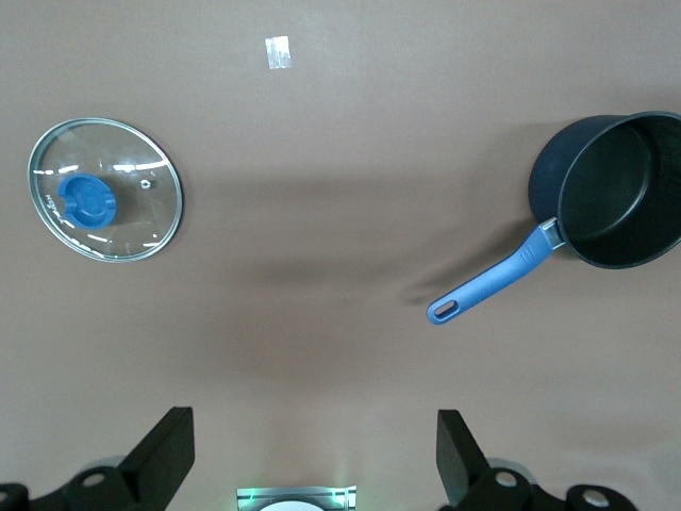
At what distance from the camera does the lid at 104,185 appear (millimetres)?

about 432 millimetres

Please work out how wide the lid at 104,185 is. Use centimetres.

about 17.1 centimetres

